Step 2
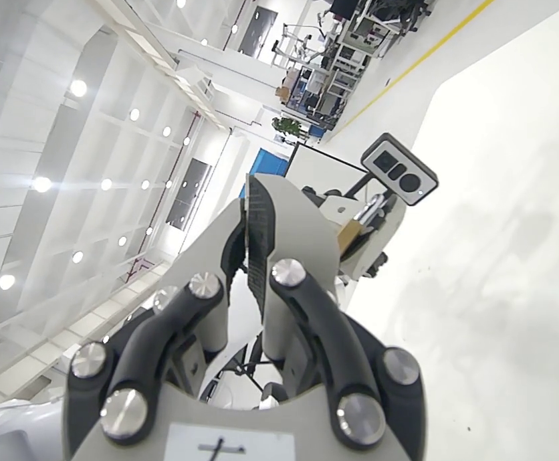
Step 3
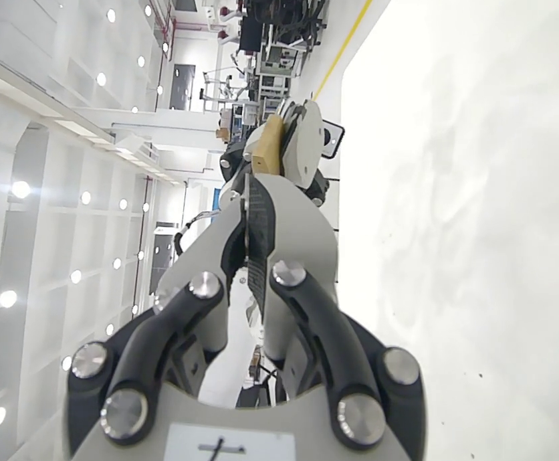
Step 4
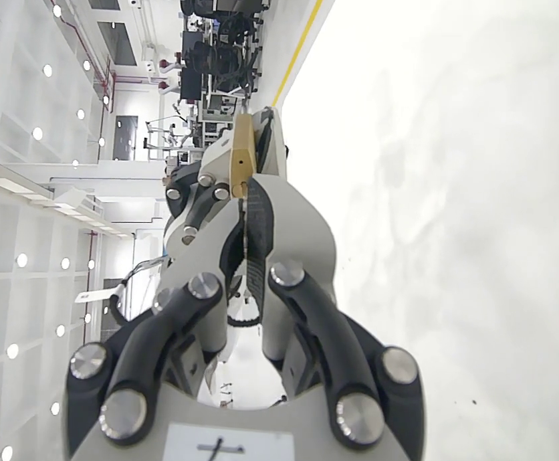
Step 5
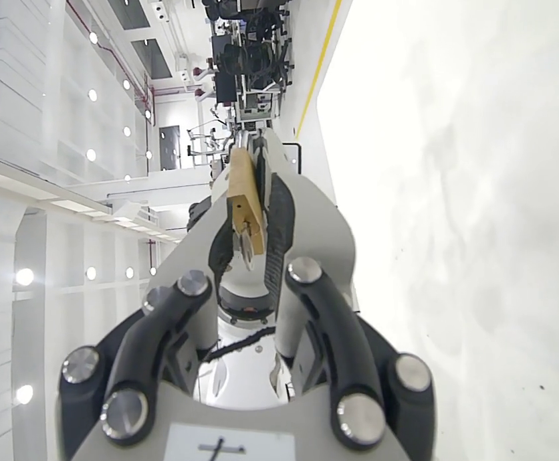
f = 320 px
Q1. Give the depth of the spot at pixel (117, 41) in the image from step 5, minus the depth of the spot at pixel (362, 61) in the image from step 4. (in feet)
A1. 17.4

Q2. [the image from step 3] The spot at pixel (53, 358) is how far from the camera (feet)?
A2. 14.3

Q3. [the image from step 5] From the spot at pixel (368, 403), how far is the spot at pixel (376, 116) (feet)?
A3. 1.4

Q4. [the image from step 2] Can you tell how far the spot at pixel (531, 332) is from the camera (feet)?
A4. 0.9

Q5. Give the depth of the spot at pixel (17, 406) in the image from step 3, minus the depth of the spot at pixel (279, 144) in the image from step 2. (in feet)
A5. -9.1

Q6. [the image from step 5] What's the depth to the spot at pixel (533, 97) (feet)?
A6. 0.7

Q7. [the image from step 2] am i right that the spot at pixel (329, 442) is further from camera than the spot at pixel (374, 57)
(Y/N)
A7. N

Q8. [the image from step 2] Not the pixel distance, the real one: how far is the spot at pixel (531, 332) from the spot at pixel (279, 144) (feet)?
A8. 21.2

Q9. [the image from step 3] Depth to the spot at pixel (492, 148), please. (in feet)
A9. 0.9

